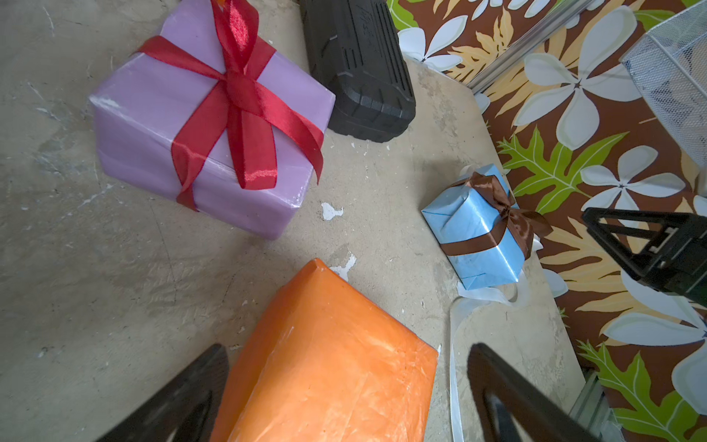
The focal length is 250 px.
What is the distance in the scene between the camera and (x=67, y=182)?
0.577ft

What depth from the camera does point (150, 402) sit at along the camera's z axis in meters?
0.066

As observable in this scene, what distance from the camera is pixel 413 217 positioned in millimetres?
375

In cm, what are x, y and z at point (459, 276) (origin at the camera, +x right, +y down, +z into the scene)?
(16.6, 8.4, 38.2)

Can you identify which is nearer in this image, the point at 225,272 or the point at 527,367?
the point at 225,272

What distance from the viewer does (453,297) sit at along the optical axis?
366 mm

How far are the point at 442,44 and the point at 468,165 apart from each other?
286 mm

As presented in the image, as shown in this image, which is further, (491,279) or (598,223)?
(491,279)

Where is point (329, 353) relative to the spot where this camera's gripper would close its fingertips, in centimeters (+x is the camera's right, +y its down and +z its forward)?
(-1.5, 3.1, 6.5)

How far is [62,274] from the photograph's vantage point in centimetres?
16.1

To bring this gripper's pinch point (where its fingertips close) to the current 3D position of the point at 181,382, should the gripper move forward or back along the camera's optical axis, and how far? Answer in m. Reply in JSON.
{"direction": "back", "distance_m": 0.022}

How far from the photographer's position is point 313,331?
6.29 inches

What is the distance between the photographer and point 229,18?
175 mm

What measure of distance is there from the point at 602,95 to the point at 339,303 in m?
0.729

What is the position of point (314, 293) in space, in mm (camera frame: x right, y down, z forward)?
(-26, 48, 170)

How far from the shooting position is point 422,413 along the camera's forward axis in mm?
185

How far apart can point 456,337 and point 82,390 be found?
36.9cm

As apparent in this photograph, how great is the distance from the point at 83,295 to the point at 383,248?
0.885 ft

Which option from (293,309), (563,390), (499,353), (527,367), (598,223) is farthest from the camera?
(563,390)

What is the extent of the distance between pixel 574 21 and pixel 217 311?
87.7cm

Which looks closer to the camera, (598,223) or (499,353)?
(598,223)

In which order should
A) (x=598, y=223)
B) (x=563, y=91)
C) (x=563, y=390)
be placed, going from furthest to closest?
1. (x=563, y=91)
2. (x=563, y=390)
3. (x=598, y=223)

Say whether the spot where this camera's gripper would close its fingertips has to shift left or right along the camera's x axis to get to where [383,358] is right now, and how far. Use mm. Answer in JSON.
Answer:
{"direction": "right", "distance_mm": 23}

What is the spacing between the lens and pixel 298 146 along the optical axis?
7.73 inches

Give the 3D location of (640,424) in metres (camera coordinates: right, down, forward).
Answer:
(0.592, 0.395, 0.507)

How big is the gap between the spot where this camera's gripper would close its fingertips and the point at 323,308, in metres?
0.076

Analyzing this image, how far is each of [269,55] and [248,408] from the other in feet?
0.780
